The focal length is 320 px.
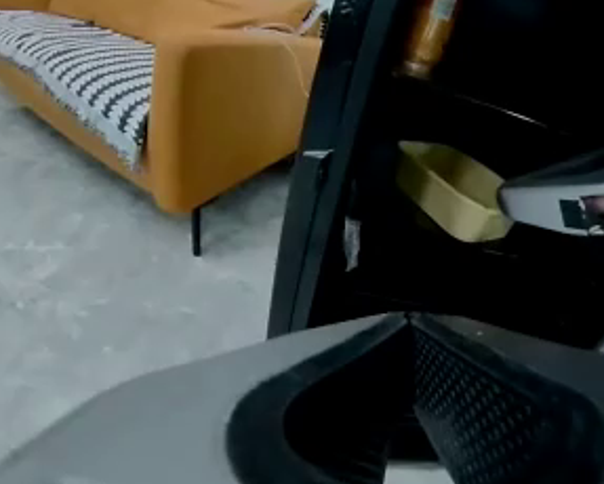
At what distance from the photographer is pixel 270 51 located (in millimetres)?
681

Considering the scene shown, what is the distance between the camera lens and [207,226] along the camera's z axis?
3.112ft

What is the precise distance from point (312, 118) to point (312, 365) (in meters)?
0.142

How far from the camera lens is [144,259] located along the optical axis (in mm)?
819

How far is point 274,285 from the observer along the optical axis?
0.275 m

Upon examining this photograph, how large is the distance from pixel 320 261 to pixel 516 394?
0.187m

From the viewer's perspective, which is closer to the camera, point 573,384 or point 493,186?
point 573,384

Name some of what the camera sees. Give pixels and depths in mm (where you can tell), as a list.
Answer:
- fridge door (384, 3): 131 mm
- container (457, 188)
- orange sofa (163, 78): 538 mm

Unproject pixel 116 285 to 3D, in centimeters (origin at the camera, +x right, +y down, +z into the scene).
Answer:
(-42.5, 11.0, 74.8)

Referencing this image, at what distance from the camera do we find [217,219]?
97.6 centimetres

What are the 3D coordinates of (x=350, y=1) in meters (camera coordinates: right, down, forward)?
(0.018, -0.125, 0.136)

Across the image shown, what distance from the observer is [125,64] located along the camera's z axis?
2.569 feet

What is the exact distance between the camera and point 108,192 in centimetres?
97.4

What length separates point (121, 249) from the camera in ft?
2.716

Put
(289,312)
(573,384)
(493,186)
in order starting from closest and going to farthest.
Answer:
(573,384), (289,312), (493,186)

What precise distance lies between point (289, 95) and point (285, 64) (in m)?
0.111

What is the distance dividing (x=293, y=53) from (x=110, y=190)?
695 millimetres

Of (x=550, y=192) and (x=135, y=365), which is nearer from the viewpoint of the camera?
(x=550, y=192)
